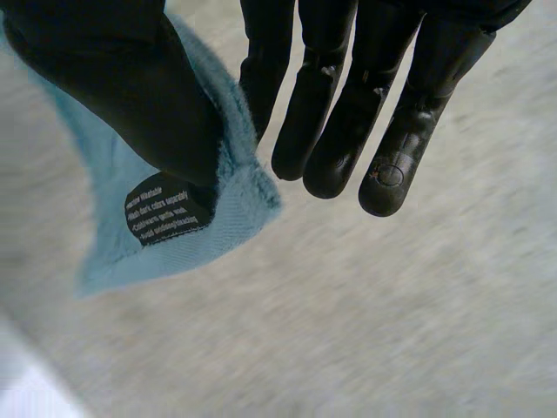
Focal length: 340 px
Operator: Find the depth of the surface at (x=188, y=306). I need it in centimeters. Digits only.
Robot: 58.8
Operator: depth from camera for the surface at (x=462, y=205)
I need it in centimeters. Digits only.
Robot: 63.3
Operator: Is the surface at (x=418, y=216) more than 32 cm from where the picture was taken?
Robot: yes
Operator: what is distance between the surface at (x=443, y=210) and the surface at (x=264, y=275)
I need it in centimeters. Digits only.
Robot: 35.0
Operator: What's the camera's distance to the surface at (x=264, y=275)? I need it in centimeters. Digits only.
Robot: 59.9
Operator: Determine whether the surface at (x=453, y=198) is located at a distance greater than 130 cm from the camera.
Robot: no
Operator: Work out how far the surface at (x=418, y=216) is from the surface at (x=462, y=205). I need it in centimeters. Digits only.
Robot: 9.0
